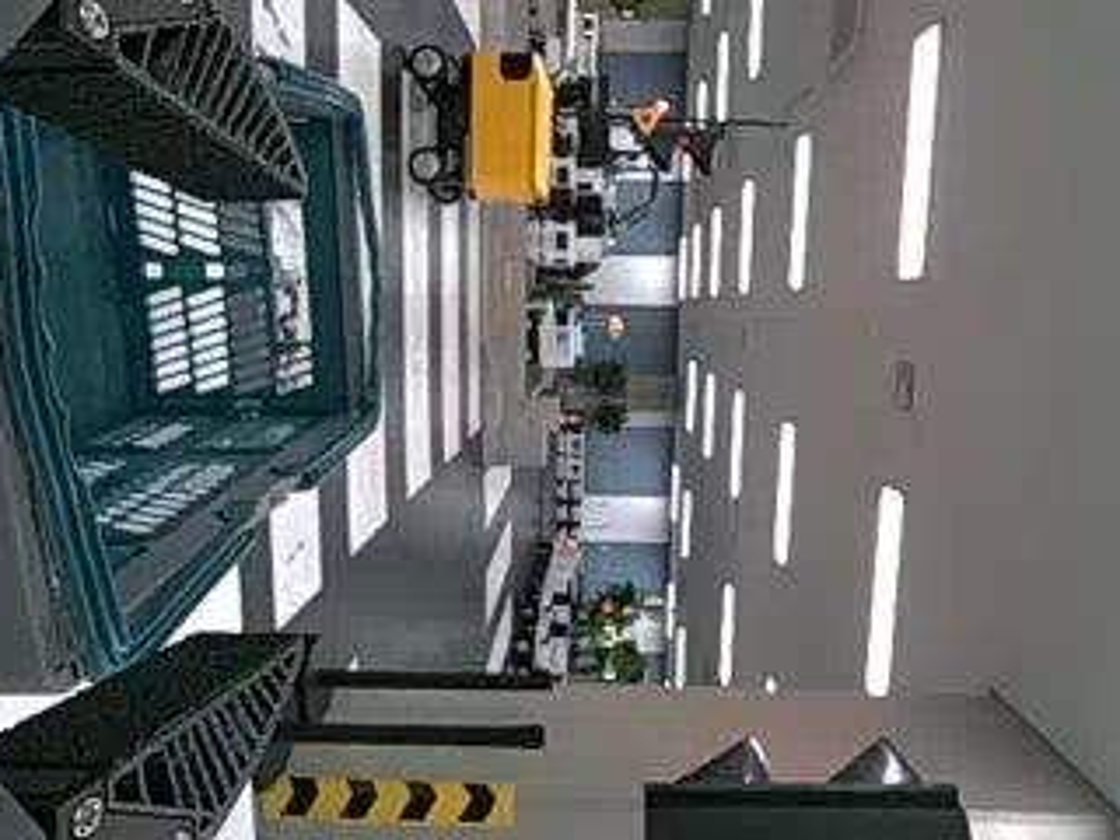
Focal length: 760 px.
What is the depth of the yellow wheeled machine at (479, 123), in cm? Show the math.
Physical size ≈ 72.0 cm
Endpoints: (476, 199), (482, 55)
Apparent size = √((482 − 476)² + (199 − 55)²) = 144 px
Distance from the camera = focal length × physical size / apparent size = 760 × 72.0 / 144 = 380.0 cm
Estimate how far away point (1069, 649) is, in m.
2.633
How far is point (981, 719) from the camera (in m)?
2.903
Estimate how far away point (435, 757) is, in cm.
259.0
